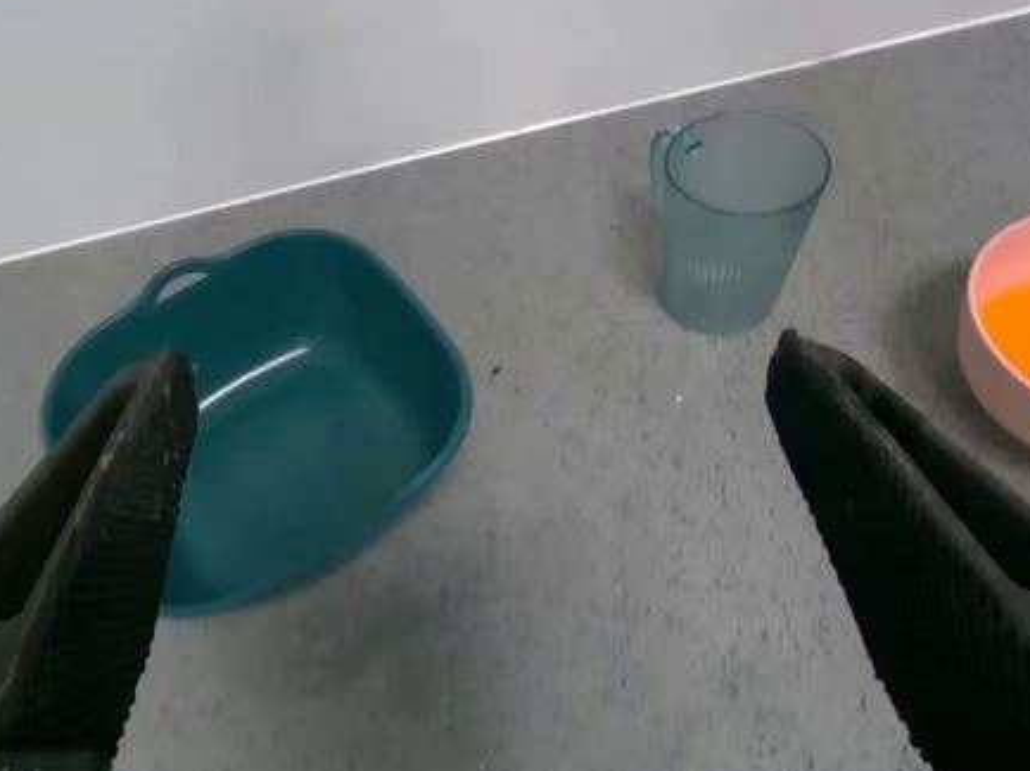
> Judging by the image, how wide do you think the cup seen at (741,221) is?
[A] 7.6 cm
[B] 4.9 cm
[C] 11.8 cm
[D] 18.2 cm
[A] 7.6 cm
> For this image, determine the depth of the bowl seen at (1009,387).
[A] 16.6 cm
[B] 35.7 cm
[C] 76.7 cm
[B] 35.7 cm
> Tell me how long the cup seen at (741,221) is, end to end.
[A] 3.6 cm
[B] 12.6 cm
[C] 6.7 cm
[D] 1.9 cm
[B] 12.6 cm
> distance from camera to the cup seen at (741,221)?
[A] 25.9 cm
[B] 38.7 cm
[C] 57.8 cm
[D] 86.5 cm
[B] 38.7 cm
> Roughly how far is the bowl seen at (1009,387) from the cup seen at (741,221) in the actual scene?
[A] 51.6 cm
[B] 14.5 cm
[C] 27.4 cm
[B] 14.5 cm
